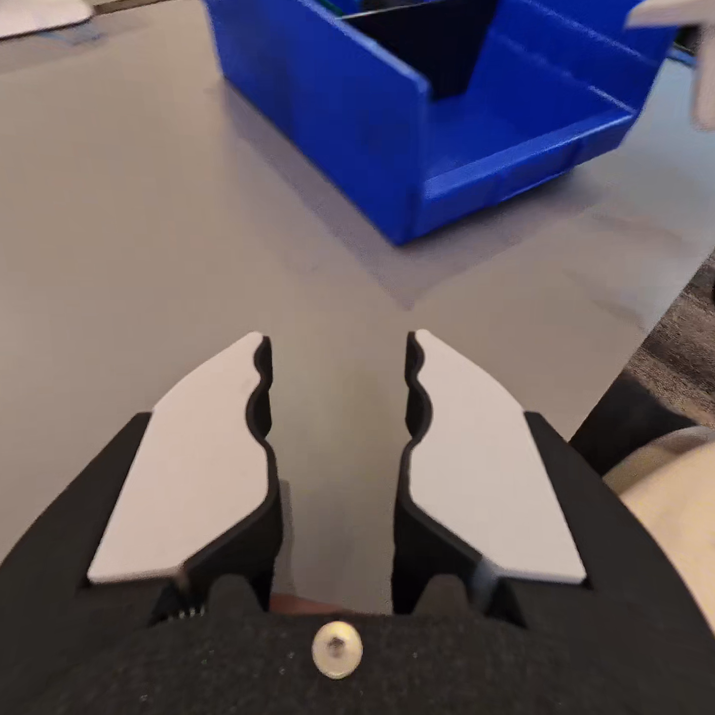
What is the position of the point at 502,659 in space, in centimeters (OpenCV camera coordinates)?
(1.7, 3.6, 4.8)

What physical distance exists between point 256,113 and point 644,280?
322 mm

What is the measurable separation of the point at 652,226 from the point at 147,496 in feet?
1.213

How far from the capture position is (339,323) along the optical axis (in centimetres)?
23.3

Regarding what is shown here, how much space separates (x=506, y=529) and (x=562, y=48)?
1.254 ft

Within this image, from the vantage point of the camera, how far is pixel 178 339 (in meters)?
0.216

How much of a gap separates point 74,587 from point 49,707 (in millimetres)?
17

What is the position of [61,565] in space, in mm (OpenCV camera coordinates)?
(-45, 31, 59)

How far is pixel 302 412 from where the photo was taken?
0.201 m

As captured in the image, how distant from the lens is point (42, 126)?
0.305m

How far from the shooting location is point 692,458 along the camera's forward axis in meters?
0.230

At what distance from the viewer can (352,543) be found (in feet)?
0.560

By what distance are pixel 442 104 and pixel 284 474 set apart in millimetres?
361

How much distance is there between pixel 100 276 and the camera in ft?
0.767

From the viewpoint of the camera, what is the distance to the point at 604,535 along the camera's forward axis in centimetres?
6.7

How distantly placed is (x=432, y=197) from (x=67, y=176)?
249 mm

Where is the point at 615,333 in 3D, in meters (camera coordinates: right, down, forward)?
(0.153, -0.014, 0.249)

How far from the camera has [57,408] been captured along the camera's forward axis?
7.41 inches
